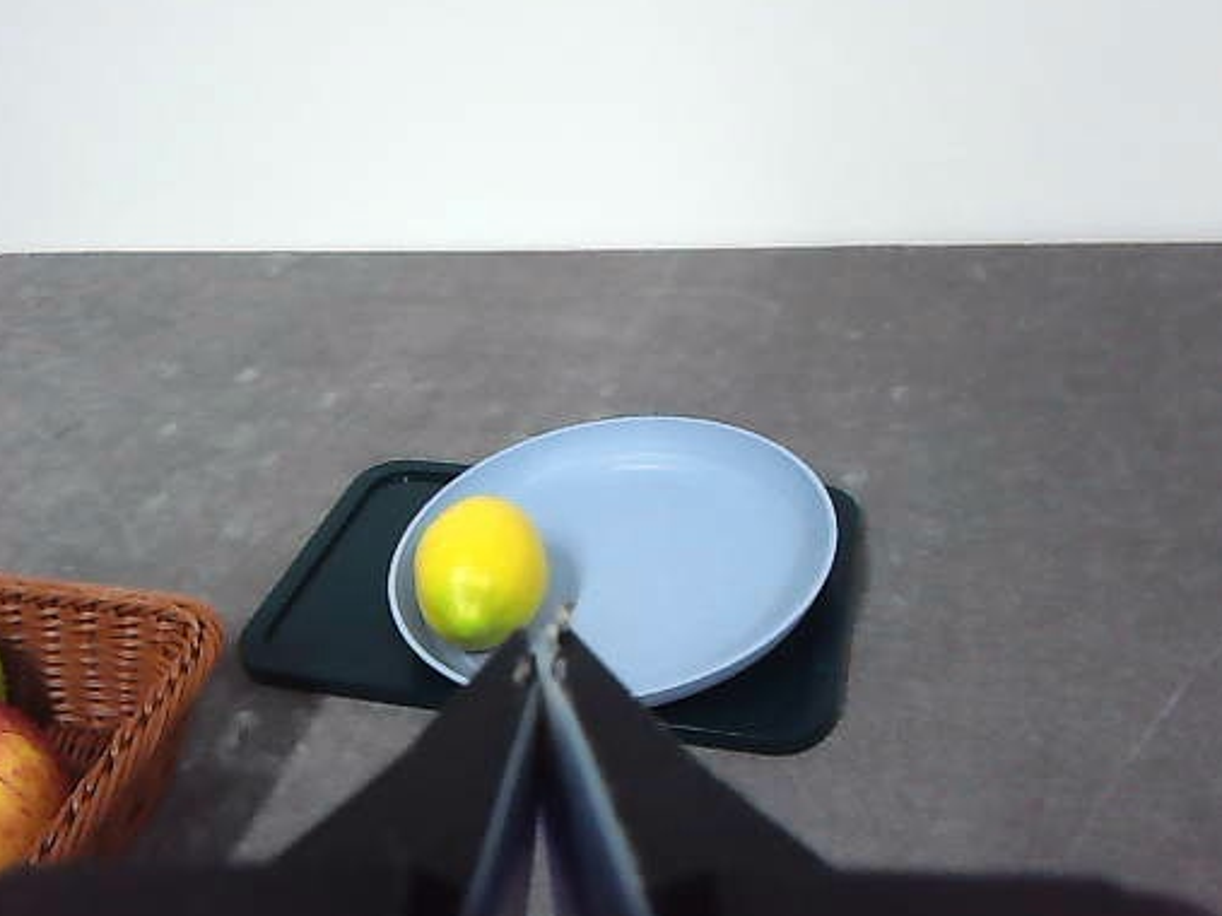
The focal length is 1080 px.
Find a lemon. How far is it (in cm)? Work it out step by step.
Pixel: (483, 565)
Edge pixels: (423, 613), (537, 528)
Size in pixels = sqrt((537 - 423)**2 + (613 - 528)**2) = 142 px
Actual size ~ 6.0 cm
Distance from the camera = focal length * actual size / size in pixels = 1080 * 6.0 / 142 = 45.6 cm
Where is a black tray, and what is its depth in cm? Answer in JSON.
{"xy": [321, 632], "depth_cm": 49.5}
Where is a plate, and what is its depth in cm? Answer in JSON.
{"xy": [692, 533], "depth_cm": 50.4}
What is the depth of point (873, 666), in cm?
44.0
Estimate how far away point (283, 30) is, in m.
0.80
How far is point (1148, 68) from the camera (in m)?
0.65
